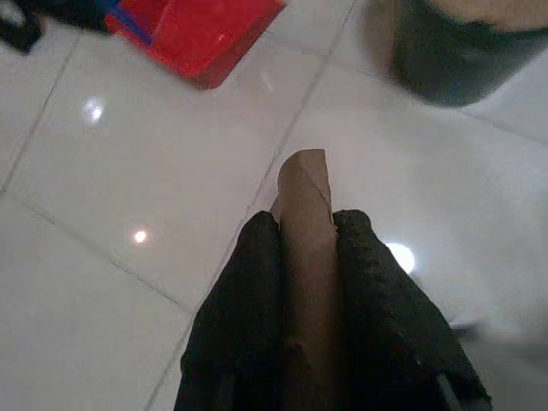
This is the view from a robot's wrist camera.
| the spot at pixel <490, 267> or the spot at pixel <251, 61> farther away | spot at pixel <251, 61> |
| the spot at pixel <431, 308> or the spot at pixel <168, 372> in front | spot at pixel <431, 308> |
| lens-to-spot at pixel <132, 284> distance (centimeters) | 70.5 |
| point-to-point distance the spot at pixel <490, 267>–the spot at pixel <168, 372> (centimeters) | 61.3 |
